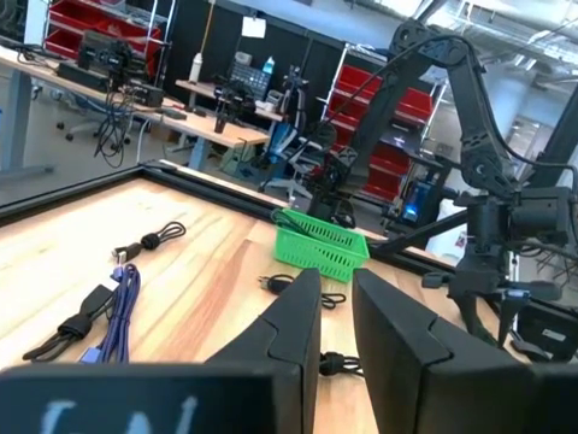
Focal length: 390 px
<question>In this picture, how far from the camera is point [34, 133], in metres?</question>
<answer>Looks like 3.488 metres.</answer>
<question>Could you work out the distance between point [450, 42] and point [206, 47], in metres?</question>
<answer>4.486 metres or so.</answer>
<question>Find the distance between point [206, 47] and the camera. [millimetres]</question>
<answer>That's 4562 millimetres.</answer>
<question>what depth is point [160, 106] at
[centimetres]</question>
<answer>The depth is 208.0 centimetres.</answer>
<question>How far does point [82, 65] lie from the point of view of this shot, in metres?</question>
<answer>Approximately 2.166 metres.</answer>
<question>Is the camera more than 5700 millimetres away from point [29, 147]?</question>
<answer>No</answer>
